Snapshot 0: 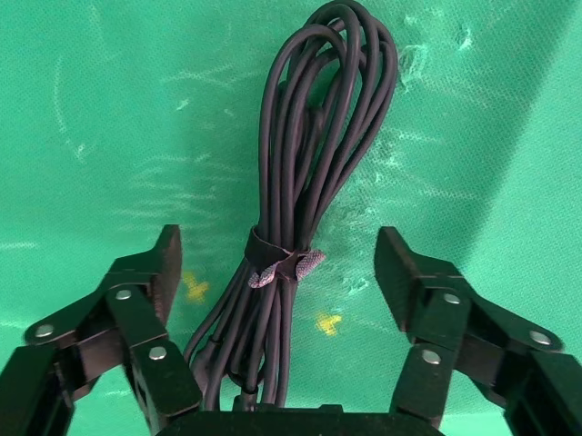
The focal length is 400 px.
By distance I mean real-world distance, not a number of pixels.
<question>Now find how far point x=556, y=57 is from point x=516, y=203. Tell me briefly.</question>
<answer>Looks like 5.6 cm.</answer>
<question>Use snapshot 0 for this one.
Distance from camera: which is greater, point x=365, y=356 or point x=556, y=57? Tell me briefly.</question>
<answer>My answer is point x=365, y=356.</answer>
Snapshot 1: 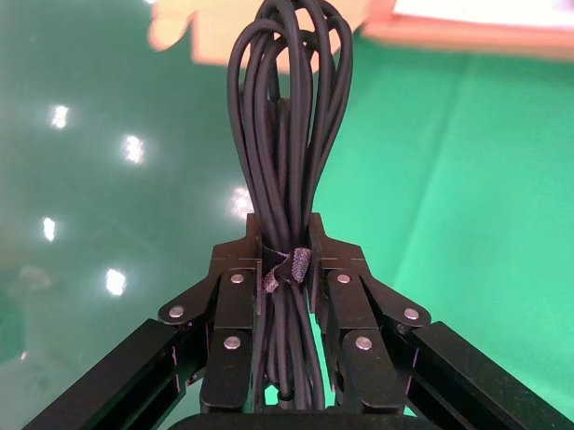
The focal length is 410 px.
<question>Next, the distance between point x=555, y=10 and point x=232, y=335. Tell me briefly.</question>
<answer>They're about 31.4 cm apart.</answer>
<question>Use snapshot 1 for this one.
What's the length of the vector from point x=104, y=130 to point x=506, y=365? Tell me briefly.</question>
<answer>Around 55.4 cm.</answer>
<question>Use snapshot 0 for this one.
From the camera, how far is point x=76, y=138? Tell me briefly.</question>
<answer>Its depth is about 15.6 cm.</answer>
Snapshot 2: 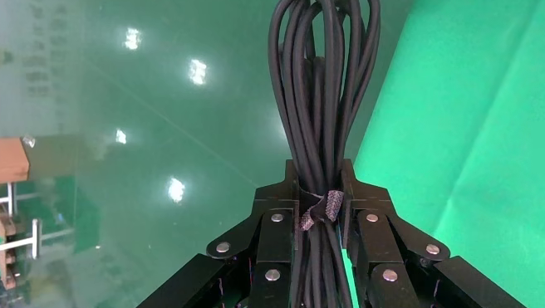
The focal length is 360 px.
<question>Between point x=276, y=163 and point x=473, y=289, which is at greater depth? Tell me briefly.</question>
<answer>Point x=276, y=163 is the farther one.</answer>
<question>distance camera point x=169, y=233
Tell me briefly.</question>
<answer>About 74.9 cm.</answer>
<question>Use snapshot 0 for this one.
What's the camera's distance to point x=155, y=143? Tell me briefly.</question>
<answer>The camera is 15.7 cm from point x=155, y=143.</answer>
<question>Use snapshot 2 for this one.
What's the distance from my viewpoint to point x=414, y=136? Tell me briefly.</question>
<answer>That's 37.8 cm.</answer>
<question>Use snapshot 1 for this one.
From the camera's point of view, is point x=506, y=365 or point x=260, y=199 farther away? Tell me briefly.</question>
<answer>That would be point x=506, y=365.</answer>
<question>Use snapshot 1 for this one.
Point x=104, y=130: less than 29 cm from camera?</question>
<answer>No</answer>
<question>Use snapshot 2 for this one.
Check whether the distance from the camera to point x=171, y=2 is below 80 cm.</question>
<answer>Yes</answer>
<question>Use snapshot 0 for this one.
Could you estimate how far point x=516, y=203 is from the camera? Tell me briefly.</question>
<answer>About 16.8 cm from the camera.</answer>
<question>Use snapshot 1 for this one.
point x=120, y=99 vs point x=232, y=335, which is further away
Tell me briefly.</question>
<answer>Point x=120, y=99, it's more distant.</answer>
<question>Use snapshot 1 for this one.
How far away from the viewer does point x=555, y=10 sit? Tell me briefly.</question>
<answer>Somewhere near 28.2 cm.</answer>
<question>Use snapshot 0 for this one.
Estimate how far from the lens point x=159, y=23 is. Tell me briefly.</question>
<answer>14.5 cm, roughly.</answer>
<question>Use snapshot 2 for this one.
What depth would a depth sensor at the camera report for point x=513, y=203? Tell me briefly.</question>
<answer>It's roughly 32.2 cm from the lens.</answer>
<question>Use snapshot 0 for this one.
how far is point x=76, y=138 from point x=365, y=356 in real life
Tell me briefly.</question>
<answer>Close to 16.0 cm.</answer>
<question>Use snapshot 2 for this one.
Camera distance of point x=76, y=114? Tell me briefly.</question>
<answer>The camera is 96.6 cm from point x=76, y=114.</answer>
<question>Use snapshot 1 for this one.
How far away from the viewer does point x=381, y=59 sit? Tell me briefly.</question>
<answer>The camera is 35.0 cm from point x=381, y=59.</answer>
